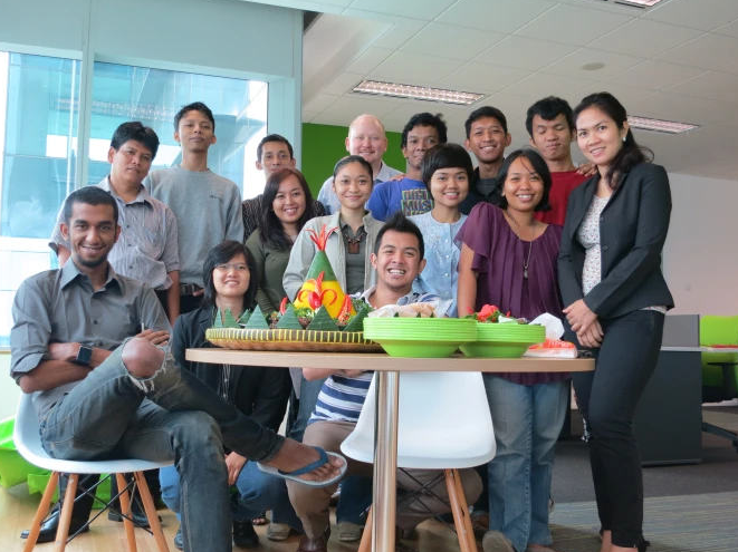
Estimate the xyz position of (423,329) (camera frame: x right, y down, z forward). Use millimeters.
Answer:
(93, 91, 1263)

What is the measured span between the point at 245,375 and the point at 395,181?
1.18 metres

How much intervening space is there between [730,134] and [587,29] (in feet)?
11.8

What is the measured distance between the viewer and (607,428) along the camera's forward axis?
215cm

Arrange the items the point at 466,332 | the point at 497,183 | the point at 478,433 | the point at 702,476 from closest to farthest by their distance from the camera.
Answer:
the point at 466,332
the point at 478,433
the point at 497,183
the point at 702,476

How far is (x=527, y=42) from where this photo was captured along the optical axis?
5714 millimetres

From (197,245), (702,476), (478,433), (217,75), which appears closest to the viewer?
(478,433)

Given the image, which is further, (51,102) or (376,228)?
(51,102)

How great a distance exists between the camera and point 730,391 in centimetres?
528

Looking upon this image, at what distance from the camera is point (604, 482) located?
2174mm

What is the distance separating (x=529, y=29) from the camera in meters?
5.47

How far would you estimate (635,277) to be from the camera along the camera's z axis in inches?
83.9

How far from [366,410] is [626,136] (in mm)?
1185

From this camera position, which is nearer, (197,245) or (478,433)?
(478,433)

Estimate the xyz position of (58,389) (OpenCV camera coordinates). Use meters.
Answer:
(-0.85, 0.31, 2.02)

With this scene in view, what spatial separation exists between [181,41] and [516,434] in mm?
3708

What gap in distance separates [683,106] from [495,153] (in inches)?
194

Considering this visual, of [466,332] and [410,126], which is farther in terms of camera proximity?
[410,126]

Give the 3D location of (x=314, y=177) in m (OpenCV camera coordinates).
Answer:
(-0.61, -1.09, 8.26)

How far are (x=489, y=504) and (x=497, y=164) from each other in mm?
1378

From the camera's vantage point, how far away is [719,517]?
3.20m

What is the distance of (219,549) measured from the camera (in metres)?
1.62

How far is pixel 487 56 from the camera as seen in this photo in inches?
237
